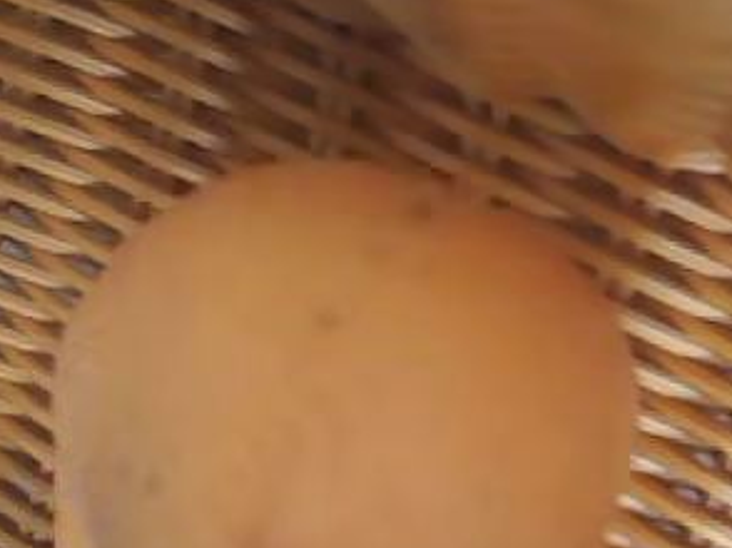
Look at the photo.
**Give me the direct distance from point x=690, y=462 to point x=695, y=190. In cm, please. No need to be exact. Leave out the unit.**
3

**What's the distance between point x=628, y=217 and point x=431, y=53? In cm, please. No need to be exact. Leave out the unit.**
3

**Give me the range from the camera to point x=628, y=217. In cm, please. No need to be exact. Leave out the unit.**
16

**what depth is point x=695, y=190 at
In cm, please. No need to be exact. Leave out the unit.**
16

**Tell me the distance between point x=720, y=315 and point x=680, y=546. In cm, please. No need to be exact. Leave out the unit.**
3

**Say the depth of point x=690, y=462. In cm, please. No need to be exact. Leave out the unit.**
16

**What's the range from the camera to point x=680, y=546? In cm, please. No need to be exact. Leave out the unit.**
17

